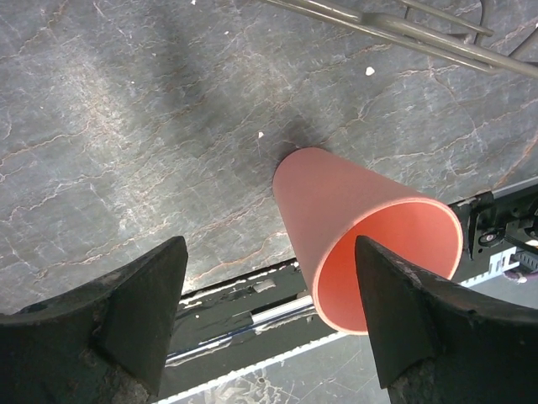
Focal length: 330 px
How far forward until the jaws are level with the salmon-pink tumbler seen at (333, 201), in m? Answer in JSON.
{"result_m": 0.029}
Horizontal alignment with the salmon-pink tumbler seen at (333, 201) requires moving which way, left or right? Answer in JSON.
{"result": "right"}
